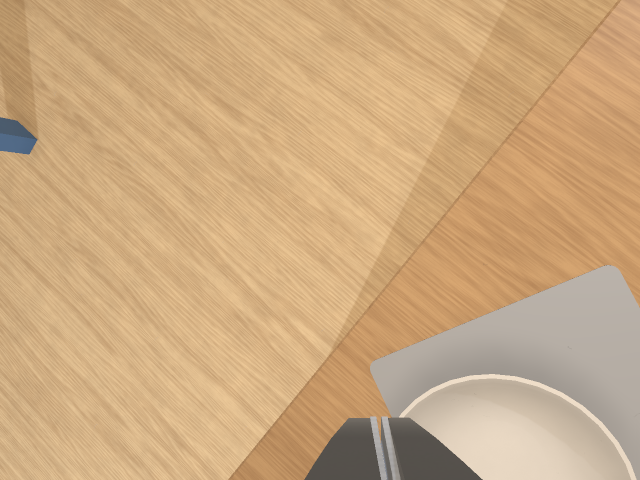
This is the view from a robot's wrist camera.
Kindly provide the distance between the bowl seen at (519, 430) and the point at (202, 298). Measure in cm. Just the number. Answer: 104.2
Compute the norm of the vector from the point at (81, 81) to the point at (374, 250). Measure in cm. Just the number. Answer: 94.7
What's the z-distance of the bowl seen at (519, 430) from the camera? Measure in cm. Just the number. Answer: 38.9
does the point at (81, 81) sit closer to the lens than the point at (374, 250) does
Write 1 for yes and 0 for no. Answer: 0
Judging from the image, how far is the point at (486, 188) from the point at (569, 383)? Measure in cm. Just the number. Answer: 15.9
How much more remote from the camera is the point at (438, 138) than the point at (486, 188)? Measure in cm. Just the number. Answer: 72.6
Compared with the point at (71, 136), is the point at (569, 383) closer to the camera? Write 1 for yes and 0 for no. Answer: 1
